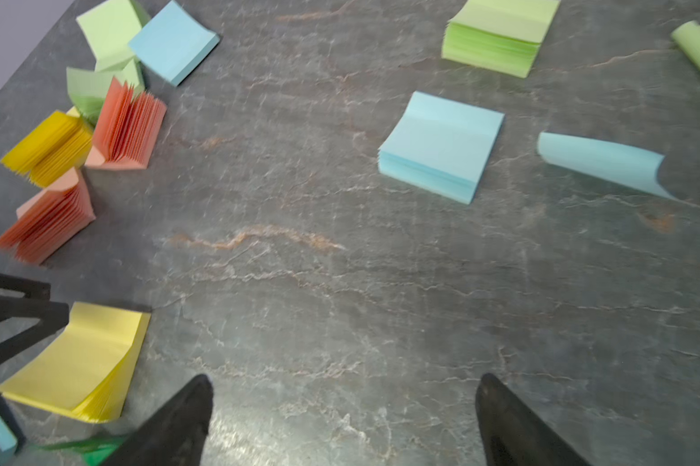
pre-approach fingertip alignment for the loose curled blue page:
Right: 0.190 meters, up: 0.027 meters.
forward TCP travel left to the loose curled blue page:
0.155 meters.
